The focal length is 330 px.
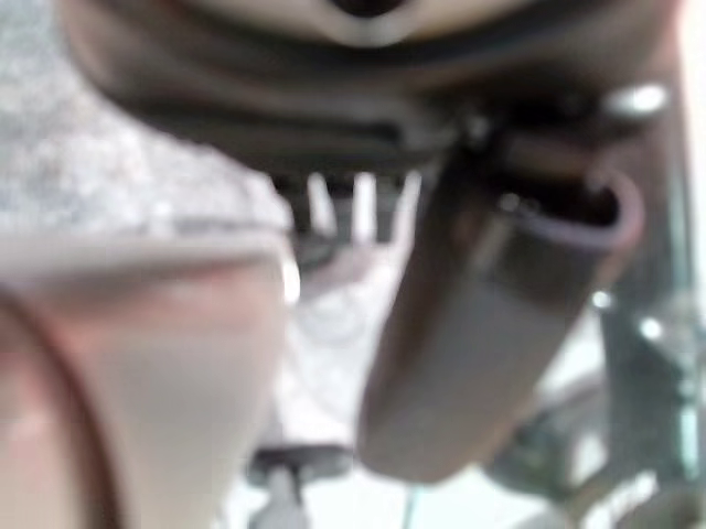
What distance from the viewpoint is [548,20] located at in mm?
43

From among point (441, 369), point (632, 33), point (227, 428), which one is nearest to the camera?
point (632, 33)

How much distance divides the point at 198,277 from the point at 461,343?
76 millimetres

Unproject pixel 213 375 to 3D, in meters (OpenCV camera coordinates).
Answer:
(-0.040, 0.025, 0.087)

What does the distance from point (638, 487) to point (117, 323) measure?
0.35 metres

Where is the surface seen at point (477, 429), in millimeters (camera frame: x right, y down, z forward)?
(23, 32, 71)

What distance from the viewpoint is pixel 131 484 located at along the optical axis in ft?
0.23

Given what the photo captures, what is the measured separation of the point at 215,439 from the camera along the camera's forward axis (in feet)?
0.27

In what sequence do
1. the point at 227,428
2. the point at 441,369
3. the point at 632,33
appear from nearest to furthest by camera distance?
the point at 632,33 → the point at 441,369 → the point at 227,428

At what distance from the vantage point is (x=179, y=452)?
7.7cm

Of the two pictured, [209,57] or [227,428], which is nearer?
[209,57]

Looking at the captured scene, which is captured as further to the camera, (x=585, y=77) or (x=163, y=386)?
(x=163, y=386)

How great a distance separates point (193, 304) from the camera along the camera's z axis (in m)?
0.09

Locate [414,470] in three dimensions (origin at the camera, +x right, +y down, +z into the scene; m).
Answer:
(0.011, 0.047, 0.082)

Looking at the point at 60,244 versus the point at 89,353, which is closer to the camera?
the point at 89,353

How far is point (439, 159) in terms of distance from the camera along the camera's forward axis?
6.3 centimetres

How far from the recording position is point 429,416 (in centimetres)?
7.1

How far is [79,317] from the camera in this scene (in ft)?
0.24

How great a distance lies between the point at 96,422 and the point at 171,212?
43.6cm

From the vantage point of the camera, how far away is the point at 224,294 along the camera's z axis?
9.9 centimetres

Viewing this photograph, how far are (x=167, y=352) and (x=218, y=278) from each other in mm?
27

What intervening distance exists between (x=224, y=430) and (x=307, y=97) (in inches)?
3.16

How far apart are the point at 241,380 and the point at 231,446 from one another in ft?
0.05
